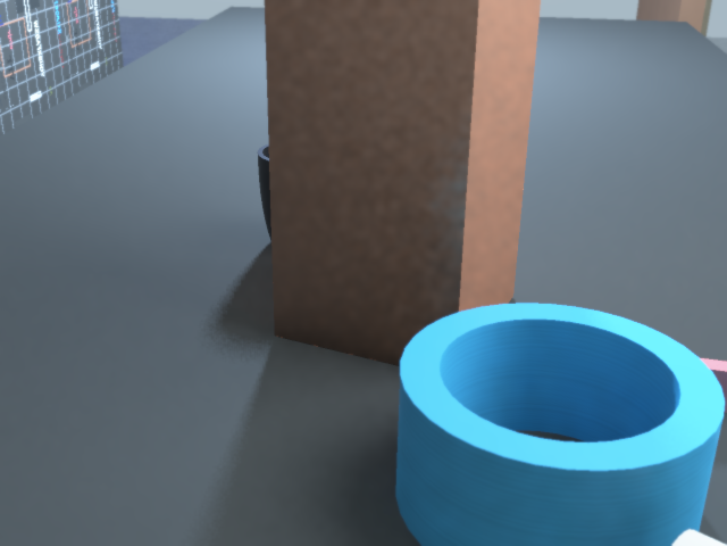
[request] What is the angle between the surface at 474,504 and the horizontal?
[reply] About 90 deg.
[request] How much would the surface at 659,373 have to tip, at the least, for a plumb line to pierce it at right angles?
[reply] About 90 deg.
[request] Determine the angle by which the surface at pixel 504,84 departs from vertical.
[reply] About 0 deg.
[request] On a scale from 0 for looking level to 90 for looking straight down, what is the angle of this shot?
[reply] About 25 deg.
